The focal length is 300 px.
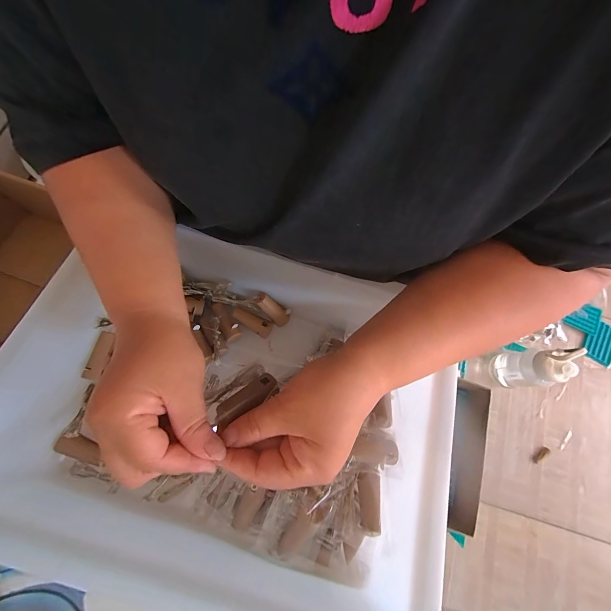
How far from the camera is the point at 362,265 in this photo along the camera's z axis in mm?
245

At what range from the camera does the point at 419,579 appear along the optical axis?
0.718 ft

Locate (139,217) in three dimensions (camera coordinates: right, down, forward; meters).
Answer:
(-0.130, -0.069, 0.238)

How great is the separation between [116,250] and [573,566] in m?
1.141

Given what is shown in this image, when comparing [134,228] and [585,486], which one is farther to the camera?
[585,486]

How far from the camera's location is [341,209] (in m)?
0.201

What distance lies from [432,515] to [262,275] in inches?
10.63

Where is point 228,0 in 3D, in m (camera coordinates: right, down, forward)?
(-0.037, -0.144, 0.143)

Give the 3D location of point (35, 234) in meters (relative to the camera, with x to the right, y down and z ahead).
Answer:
(-0.584, -0.153, 0.657)

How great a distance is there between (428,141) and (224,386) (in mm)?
221

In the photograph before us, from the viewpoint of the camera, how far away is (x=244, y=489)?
0.281m

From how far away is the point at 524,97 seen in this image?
0.465ft

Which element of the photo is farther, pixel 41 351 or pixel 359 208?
pixel 41 351

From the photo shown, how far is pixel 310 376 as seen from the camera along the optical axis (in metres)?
0.208

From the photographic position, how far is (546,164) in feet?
0.545

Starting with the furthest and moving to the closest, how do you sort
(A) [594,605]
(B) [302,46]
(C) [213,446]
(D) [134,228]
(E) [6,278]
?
(A) [594,605], (E) [6,278], (D) [134,228], (C) [213,446], (B) [302,46]

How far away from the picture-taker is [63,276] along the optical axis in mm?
272

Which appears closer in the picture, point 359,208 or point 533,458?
point 359,208

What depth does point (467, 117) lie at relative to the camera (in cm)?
15.3

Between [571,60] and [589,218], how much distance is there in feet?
0.340

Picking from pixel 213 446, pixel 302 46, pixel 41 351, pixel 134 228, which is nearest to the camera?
pixel 302 46

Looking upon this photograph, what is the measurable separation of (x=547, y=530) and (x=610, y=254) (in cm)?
88.8

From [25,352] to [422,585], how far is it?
355 mm
